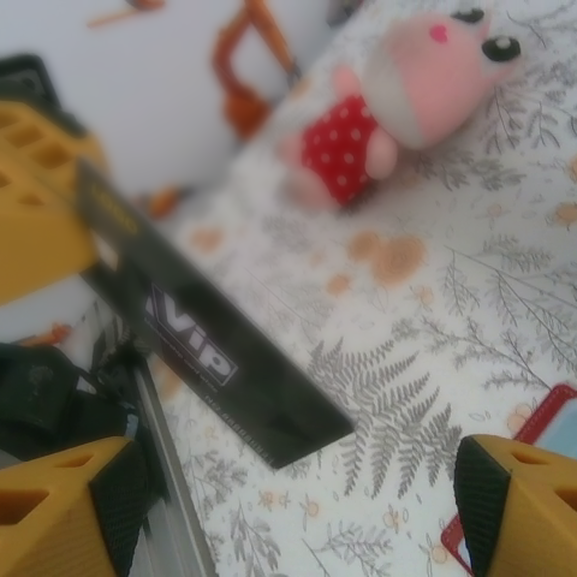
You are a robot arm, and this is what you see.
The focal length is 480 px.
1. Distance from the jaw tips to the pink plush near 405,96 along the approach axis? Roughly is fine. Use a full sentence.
The gripper's remaining advance to be level with the pink plush near 405,96 is 0.31m.
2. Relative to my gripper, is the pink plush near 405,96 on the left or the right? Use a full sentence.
To reach the pink plush near 405,96, the hand has to go right.
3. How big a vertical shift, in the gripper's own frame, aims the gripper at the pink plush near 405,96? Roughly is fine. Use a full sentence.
Aligning the fingers with the pink plush near 405,96, as seen in the wrist camera, takes a vertical move of 0.04m up.
